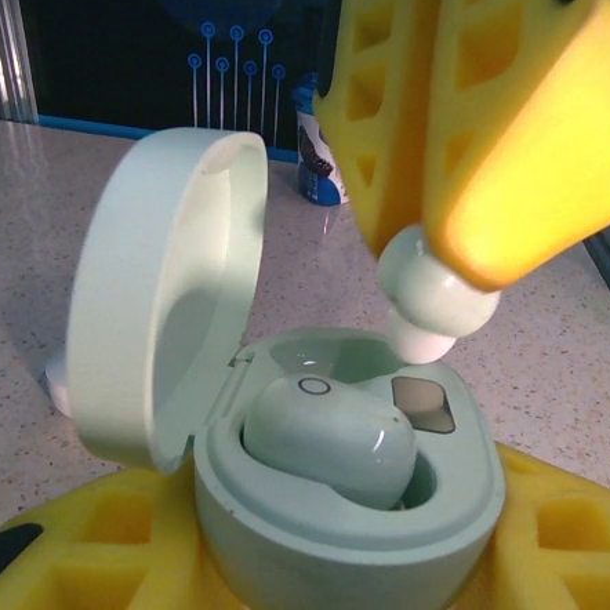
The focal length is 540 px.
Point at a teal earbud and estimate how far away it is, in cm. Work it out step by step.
Location: (438, 309)
Opposite edges: (378, 266), (464, 336)
Size in pixels = sqrt((464 - 378)^2 + (336 - 266)^2) = 111 px
Actual size ≈ 1.6 cm
Distance = focal length * actual size / size in pixels = 540 * 1.6 / 111 = 7.8 cm
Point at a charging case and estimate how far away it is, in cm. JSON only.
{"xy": [355, 514], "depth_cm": 5.5}
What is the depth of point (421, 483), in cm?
6.5
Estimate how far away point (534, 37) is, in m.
0.064
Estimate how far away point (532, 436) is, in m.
0.285
